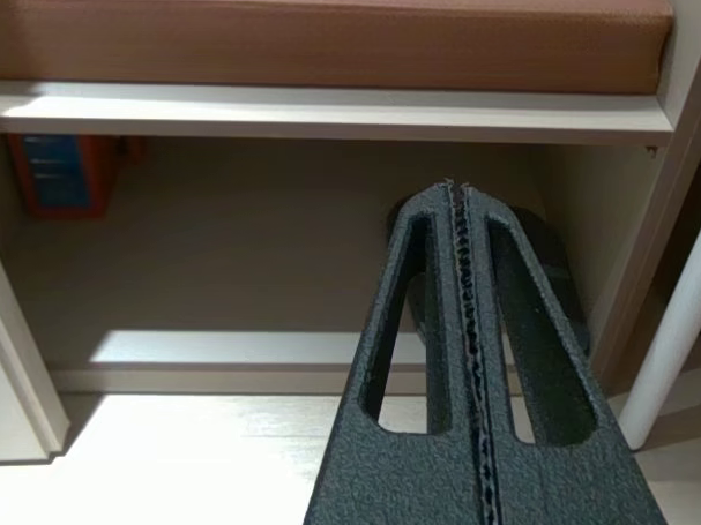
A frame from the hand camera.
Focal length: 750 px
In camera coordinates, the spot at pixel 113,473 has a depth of 34.7 inches.
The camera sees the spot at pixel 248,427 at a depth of 36.5 inches.
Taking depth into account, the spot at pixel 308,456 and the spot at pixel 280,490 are 2.1 inches apart.
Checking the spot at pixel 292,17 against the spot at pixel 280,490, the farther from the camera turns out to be the spot at pixel 280,490.
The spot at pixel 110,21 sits 26.1 inches from the camera.
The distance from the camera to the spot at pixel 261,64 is 27.2 inches.
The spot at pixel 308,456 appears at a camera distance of 35.4 inches.
